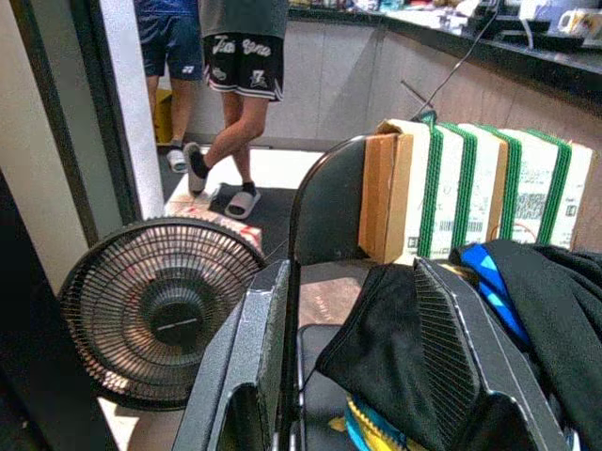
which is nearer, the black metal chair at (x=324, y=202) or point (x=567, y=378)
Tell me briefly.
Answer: point (x=567, y=378)
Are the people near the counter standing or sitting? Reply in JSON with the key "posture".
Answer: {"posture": "standing"}
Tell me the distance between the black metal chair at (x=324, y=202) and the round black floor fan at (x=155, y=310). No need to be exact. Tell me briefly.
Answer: Just about 12 inches.
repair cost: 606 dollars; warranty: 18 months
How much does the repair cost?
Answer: The repair costs 606 dollars.
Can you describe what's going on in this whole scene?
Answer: A gripper points toward a chair piled with dark clothing, with boxes bound in green straps behind it. A round black fan sits to the left, and two people in shorts and slippers stand by a kitchen counter in the background.
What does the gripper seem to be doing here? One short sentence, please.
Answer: It seems to be reaching toward or handling the dark cloth on the chair.
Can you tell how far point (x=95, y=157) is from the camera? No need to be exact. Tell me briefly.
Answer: Roughly 36 inches.
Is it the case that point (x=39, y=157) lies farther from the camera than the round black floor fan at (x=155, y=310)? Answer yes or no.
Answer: Yes
